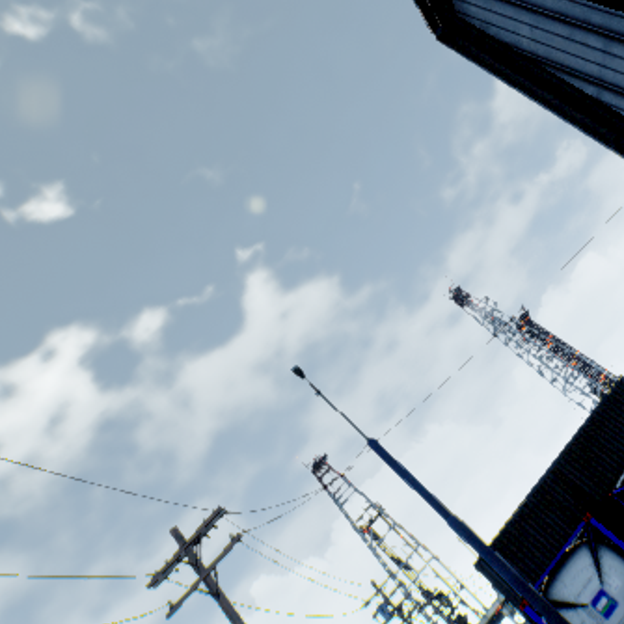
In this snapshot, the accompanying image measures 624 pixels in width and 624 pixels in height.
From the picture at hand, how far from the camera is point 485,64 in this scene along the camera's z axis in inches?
523

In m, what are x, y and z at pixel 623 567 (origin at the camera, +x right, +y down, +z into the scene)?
(7.98, 6.38, 15.39)

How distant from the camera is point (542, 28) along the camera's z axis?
37.8ft

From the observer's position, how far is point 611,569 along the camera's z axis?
15418 millimetres

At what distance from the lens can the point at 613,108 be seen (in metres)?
11.8

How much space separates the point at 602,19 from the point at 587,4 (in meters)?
0.39

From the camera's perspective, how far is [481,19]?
12662mm

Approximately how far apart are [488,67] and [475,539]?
10.8m

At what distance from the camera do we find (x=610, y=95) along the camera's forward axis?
1159 centimetres

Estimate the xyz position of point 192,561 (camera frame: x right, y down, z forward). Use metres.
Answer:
(-2.71, 5.77, 15.03)

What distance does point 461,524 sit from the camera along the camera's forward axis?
14.1 m

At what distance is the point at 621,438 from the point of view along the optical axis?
29534 millimetres

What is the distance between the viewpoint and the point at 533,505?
29.6 meters

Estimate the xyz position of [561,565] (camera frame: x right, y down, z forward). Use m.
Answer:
(6.60, 6.51, 15.93)
